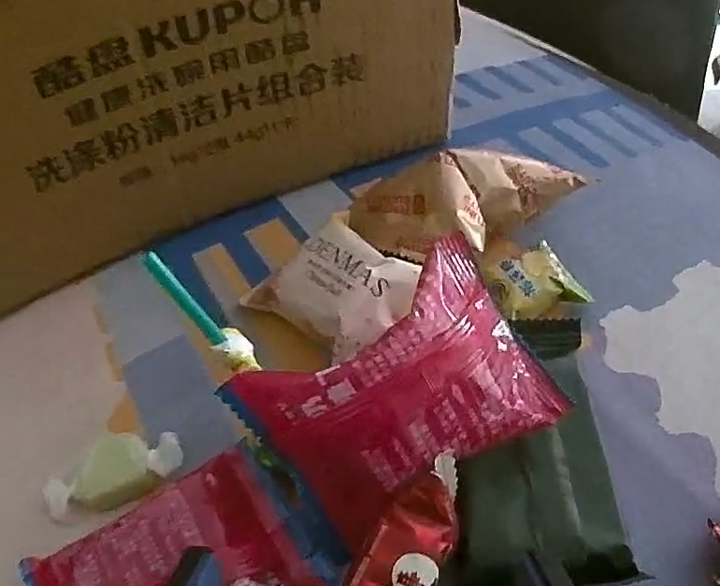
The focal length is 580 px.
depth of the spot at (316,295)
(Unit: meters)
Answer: 0.173
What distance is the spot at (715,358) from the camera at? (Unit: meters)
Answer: 0.176
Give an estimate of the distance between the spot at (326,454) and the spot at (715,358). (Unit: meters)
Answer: 0.144
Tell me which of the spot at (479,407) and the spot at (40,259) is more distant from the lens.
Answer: spot at (40,259)
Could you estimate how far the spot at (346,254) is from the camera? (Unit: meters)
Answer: 0.177
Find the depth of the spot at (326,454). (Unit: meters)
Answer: 0.127
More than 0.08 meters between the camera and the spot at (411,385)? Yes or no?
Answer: Yes.
